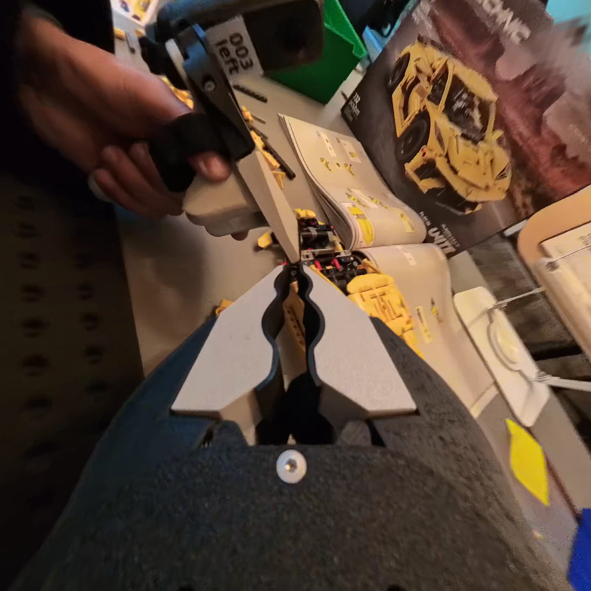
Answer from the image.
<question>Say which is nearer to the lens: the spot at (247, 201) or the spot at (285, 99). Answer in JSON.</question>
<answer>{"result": "spot at (247, 201)"}</answer>
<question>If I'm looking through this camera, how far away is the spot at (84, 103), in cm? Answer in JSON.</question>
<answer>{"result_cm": 14.6}</answer>
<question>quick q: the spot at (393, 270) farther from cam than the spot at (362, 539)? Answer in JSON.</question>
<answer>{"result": true}</answer>
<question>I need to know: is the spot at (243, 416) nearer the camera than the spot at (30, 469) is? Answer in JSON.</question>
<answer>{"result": true}</answer>
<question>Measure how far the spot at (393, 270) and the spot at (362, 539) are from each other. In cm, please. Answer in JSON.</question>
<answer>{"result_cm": 31.3}</answer>
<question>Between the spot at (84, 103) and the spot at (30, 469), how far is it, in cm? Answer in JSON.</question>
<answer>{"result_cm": 19.6}</answer>
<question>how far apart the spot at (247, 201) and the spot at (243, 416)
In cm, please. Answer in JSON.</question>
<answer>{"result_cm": 11.8}</answer>
